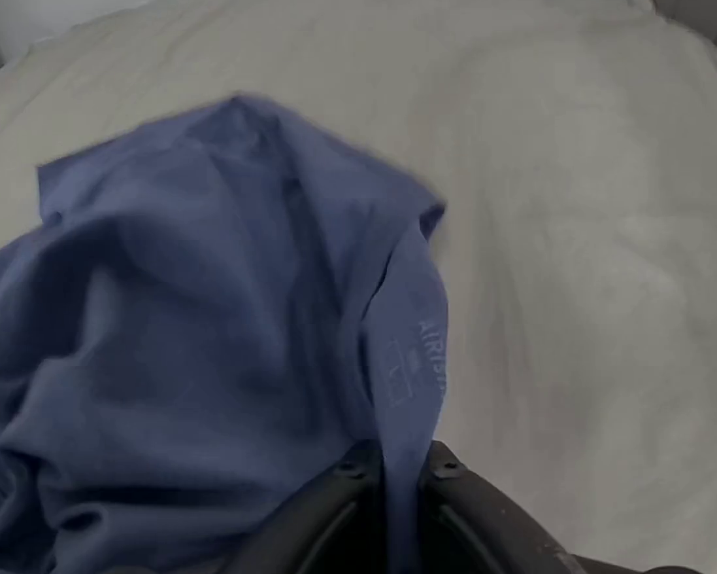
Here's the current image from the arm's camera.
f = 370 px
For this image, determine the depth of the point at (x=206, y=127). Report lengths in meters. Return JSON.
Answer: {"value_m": 0.238}
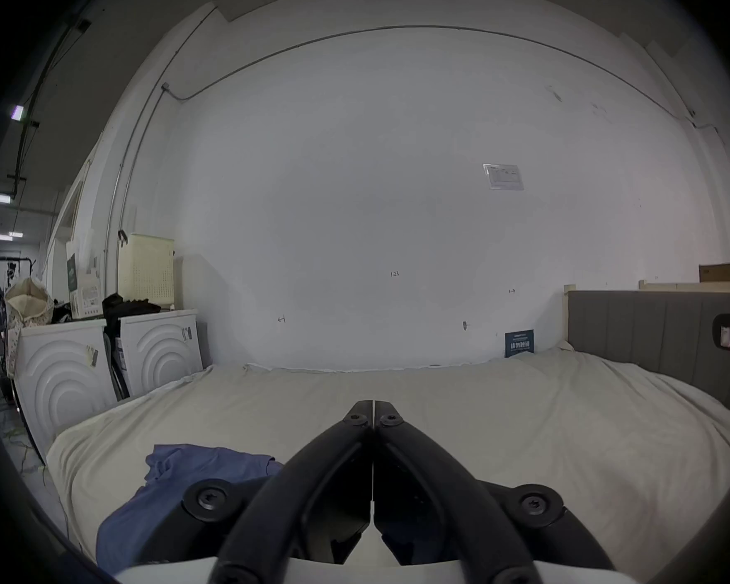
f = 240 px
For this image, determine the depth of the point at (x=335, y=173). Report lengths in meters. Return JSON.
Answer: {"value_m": 1.224}
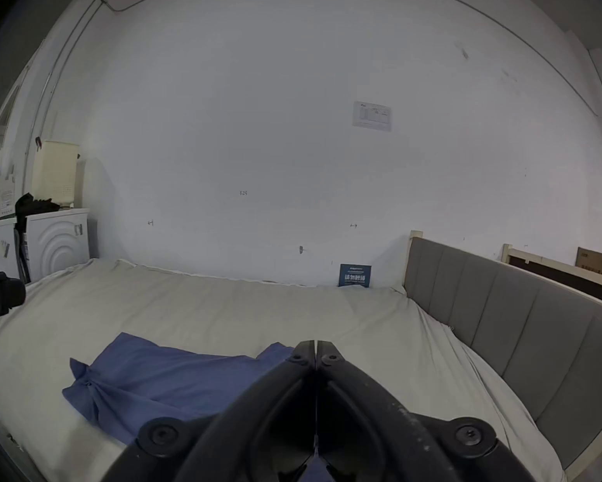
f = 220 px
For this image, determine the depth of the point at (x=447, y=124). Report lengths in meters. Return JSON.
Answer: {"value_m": 1.039}
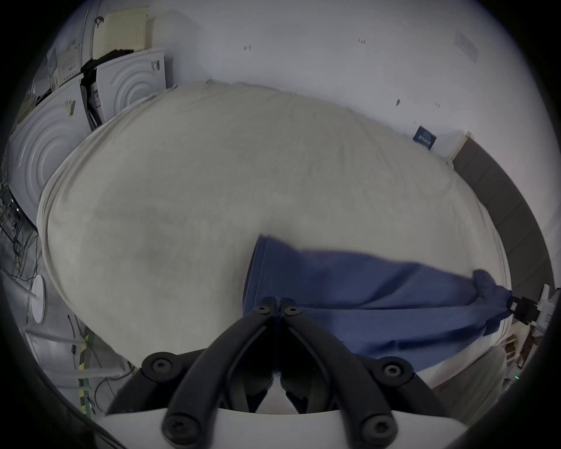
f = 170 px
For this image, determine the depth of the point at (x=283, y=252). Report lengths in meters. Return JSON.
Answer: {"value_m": 0.173}
